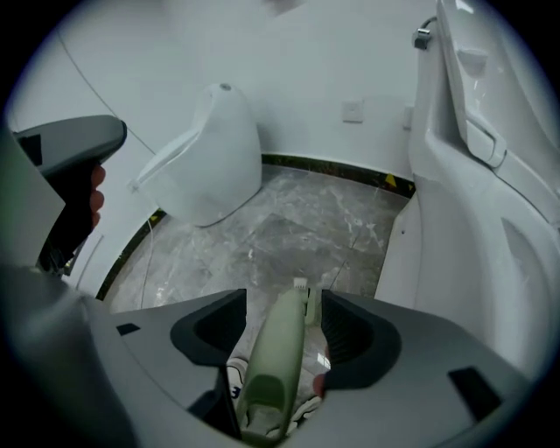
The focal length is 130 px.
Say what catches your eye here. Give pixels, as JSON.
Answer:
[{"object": "toilet brush", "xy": [275, 359]}]

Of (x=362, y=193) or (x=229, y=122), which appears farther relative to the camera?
(x=362, y=193)

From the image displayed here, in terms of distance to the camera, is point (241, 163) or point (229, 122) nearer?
point (229, 122)

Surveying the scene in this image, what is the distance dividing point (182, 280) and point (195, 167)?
52.3 cm

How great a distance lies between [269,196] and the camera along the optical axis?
28.07 inches

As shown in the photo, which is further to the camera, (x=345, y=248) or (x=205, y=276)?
(x=205, y=276)

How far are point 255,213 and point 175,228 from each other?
2.097ft

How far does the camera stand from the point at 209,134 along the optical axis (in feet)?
1.353

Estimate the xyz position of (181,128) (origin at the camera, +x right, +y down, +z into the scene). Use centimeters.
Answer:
(-56.7, -54.3, 53.3)

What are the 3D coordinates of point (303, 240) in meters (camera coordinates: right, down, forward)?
(0.080, 0.060, 0.506)

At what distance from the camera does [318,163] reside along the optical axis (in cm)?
68.6

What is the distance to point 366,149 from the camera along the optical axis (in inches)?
18.75

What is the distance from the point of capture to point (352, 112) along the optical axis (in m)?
0.402

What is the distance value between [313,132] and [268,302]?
77.1 cm

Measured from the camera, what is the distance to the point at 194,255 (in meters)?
0.592

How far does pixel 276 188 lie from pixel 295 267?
0.471 m

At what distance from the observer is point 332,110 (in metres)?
0.444

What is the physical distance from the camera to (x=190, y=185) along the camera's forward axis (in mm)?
484
